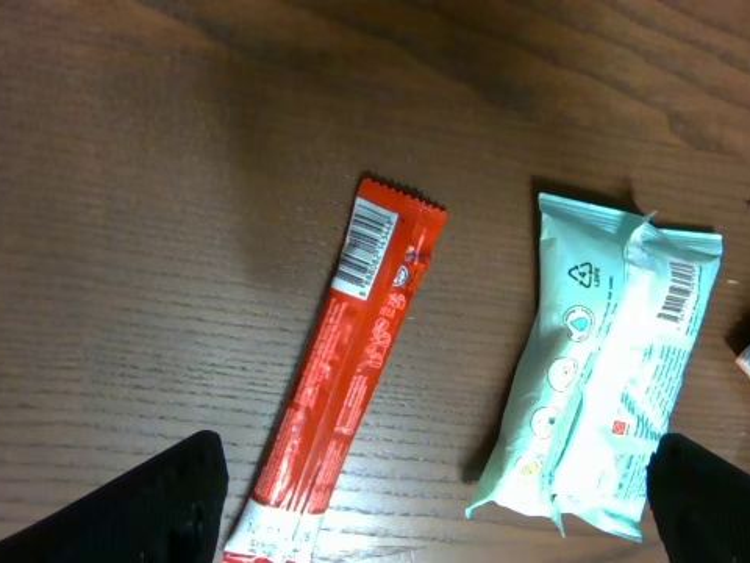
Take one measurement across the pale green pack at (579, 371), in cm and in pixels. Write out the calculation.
Physical size: about 6.7 cm
Endpoints: (520, 358), (677, 394)
Apparent size = sqrt((677 - 520)^2 + (394 - 358)^2) = 161 px
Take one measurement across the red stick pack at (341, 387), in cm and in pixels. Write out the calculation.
Physical size: about 2.7 cm
Endpoints: (300, 372), (369, 397)
Apparent size = sqrt((369 - 300)^2 + (397 - 372)^2) = 73 px
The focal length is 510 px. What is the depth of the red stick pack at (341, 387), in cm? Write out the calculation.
Distance = focal length * physical size / apparent size = 510 * 2.7 / 73 = 18.9 cm
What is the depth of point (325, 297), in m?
0.19
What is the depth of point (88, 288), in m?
0.17
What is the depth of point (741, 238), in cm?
22.1
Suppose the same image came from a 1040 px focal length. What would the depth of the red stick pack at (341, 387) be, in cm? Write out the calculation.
Distance = focal length * physical size / apparent size = 1040 * 2.7 / 73 = 38.5 cm
